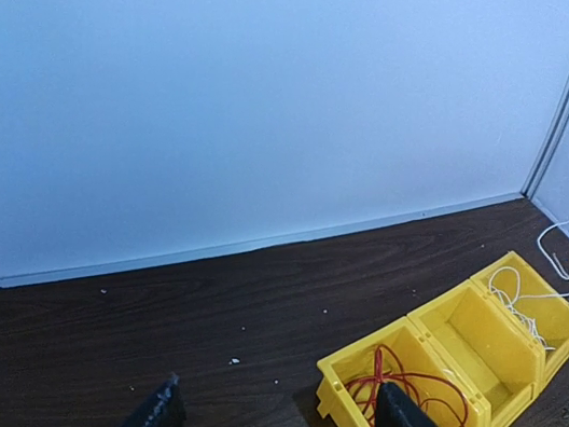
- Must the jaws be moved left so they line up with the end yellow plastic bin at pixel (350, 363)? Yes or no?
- No
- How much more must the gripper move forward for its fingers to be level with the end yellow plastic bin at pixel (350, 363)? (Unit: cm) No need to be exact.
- About 19 cm
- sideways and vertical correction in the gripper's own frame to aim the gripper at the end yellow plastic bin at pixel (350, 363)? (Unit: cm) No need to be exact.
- Right by 8 cm, down by 20 cm
